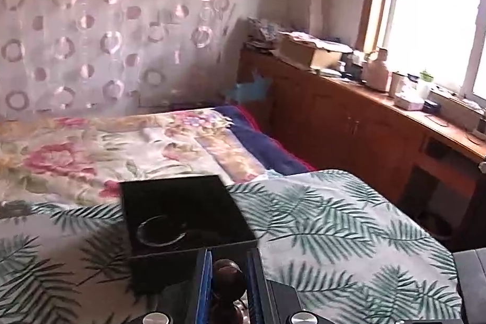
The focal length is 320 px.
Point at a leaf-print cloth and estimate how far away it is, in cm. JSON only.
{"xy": [9, 284], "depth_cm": 27.5}
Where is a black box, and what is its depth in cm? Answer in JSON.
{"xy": [181, 215], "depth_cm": 40.5}
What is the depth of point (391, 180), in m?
1.428
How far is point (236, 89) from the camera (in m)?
1.981
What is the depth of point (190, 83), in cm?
225.4
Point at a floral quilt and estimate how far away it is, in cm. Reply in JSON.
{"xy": [73, 160], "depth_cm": 107.4}
